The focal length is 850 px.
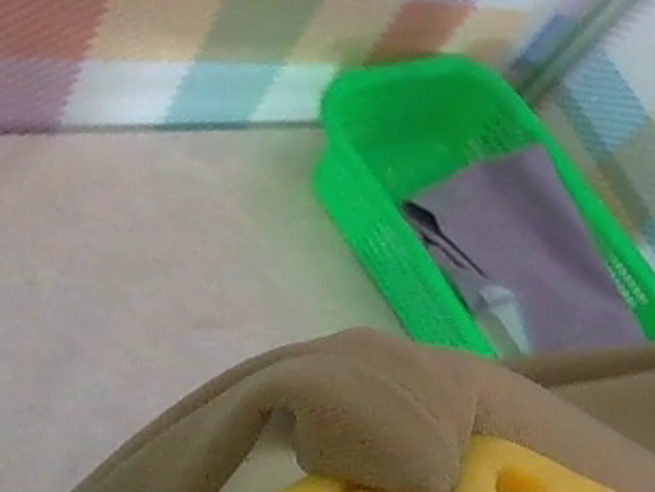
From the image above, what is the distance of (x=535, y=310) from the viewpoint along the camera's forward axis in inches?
29.73

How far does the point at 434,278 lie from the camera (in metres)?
0.657

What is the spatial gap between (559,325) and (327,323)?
213 millimetres

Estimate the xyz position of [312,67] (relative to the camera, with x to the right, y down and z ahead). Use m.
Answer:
(-0.013, -0.163, 0.768)

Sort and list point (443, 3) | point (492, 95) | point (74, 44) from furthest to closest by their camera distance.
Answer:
1. point (492, 95)
2. point (443, 3)
3. point (74, 44)

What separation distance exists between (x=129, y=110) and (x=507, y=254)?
0.360 meters

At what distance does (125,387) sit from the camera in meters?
0.605

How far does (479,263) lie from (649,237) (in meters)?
0.227

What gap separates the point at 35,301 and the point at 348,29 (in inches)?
13.33

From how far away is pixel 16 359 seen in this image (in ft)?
1.907

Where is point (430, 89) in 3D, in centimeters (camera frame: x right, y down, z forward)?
(10.3, -15.6, 82.7)

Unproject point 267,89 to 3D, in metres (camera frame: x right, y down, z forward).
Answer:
(-0.053, -0.142, 0.767)

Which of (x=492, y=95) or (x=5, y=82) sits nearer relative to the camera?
(x=5, y=82)

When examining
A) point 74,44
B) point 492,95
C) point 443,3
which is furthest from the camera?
point 492,95

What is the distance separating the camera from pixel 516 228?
2.667 feet

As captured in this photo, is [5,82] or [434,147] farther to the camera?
[434,147]

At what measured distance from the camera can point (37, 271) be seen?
621mm

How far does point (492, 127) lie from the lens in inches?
34.56

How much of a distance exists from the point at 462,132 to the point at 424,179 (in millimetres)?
77

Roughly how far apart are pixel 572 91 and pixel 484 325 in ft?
1.234

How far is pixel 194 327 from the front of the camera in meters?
0.655

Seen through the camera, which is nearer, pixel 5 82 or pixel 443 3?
pixel 5 82

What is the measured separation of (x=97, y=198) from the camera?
676mm
